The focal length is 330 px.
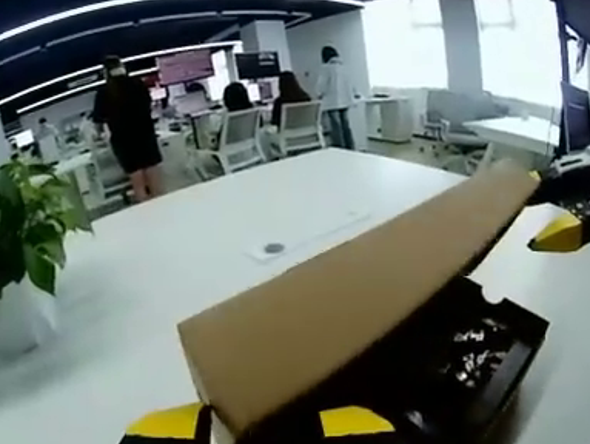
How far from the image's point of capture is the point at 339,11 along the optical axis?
5569mm

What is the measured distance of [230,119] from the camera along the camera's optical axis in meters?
2.568

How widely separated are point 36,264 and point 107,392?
0.613ft

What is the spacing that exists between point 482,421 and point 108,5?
4673 mm

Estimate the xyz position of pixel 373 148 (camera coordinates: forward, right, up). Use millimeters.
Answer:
(4520, 1132, 1060)

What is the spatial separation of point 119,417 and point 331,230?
1.665 ft

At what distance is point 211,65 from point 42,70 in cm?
388.5

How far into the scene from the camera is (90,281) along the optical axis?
0.562 m

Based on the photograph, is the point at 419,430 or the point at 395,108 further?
the point at 395,108

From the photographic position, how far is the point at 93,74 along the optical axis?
203.06 inches

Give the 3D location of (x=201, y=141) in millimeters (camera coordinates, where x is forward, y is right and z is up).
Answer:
(3599, -1065, 958)

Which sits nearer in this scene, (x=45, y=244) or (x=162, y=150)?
(x=45, y=244)

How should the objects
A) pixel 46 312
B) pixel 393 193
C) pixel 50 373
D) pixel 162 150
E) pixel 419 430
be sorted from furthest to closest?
pixel 162 150
pixel 393 193
pixel 46 312
pixel 50 373
pixel 419 430

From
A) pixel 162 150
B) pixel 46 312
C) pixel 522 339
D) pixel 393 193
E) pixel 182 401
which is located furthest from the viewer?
pixel 162 150

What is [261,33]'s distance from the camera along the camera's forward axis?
601.1 centimetres

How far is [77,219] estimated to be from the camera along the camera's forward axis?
1.551 feet

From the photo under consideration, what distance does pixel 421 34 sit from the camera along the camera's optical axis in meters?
4.487

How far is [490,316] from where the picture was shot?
0.293 metres

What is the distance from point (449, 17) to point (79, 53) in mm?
6211

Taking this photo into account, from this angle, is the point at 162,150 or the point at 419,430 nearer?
the point at 419,430

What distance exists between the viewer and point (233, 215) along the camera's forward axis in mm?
792

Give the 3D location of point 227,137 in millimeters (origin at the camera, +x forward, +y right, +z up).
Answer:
(2686, -563, 727)

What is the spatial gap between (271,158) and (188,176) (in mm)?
882
